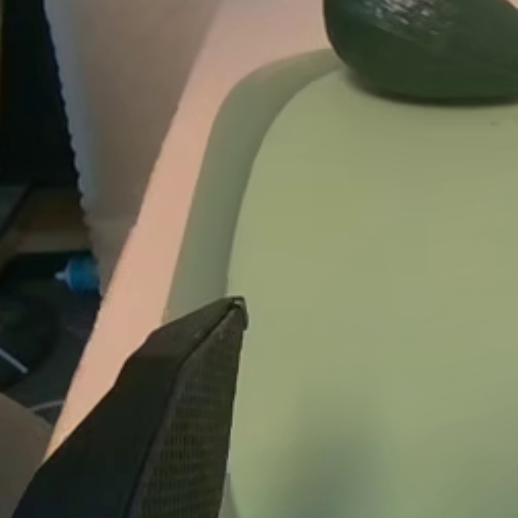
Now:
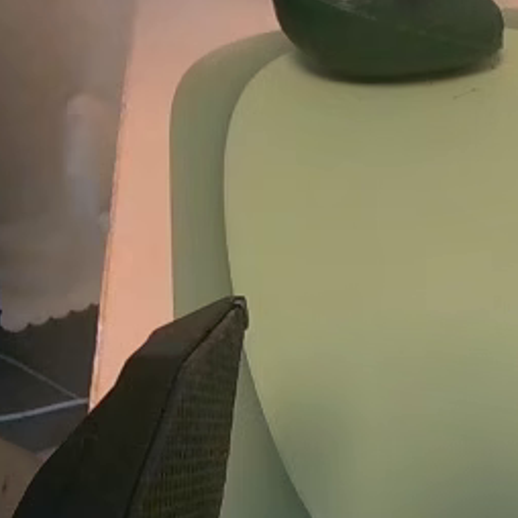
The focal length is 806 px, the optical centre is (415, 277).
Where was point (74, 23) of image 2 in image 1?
[196, 35]
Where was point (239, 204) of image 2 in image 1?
[255, 209]
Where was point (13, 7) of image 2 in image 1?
[142, 16]
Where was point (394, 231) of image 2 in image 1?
[397, 248]
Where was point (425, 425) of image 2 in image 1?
[375, 439]
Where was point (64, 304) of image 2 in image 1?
hidden
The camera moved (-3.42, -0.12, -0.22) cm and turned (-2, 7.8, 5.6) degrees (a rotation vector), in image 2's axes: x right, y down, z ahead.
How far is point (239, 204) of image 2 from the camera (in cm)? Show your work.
Same point in image 1: (255, 209)
Lens distortion: small
With the camera's turn undone = (255, 209) rotated by (2, -7.8, -5.6) degrees = (129, 200)
Disparity in x = 129 - 239 = -110 px
Pixels from centre = 129 - 415 = -286 px
Depth = (focal length * move right - pixels from centre * move ahead) / disparity = (806 * (-3.42) - (-286) * (-0.22)) / (-110) = (-2756.52 - 62.92) / (-110) = -2819.44 / (-110) = 25.6 cm
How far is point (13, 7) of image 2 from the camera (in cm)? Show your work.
Same point in image 1: (142, 16)
Lens distortion: too large to triangulate
Depth by eye: about 95.5 cm
